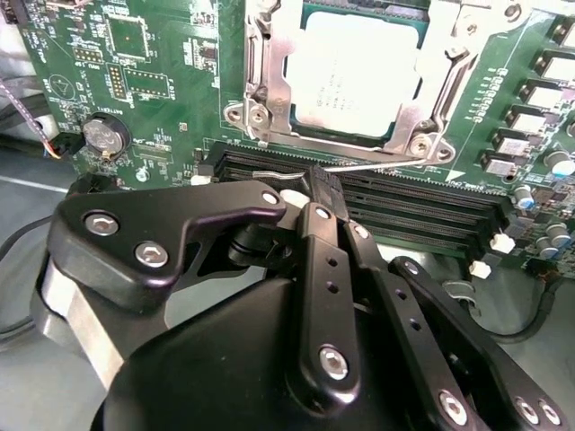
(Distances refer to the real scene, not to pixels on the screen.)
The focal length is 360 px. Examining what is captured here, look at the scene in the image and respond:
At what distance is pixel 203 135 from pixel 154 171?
0.137 feet

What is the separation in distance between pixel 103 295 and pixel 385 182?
131mm

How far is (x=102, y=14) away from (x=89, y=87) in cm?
3.7

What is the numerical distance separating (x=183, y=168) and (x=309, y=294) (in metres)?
0.129

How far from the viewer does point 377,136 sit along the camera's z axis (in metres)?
0.146

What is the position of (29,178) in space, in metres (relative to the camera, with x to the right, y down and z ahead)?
(-0.154, -0.021, 0.210)

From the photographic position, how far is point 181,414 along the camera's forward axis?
52 millimetres

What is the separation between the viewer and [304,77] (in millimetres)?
135

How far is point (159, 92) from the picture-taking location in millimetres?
159

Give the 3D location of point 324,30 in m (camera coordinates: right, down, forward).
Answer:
(0.013, -0.064, 0.122)

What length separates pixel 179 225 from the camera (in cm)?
8.4

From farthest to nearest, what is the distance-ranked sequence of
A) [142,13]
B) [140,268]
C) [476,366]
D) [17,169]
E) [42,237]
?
[17,169] > [42,237] > [142,13] > [476,366] > [140,268]

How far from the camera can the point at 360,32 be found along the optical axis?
120mm

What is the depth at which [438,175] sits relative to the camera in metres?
0.163

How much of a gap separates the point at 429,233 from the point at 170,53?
0.148 meters

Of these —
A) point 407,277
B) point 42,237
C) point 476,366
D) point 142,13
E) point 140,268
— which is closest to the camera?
point 140,268

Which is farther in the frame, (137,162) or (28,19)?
(137,162)

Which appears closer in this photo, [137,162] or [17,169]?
[137,162]

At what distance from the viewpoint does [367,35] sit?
0.395 ft

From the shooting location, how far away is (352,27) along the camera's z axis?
12.0cm

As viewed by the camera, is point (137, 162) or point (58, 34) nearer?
point (58, 34)

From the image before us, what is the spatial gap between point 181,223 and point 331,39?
85mm

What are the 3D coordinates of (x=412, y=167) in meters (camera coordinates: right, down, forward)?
(0.058, -0.021, 0.162)
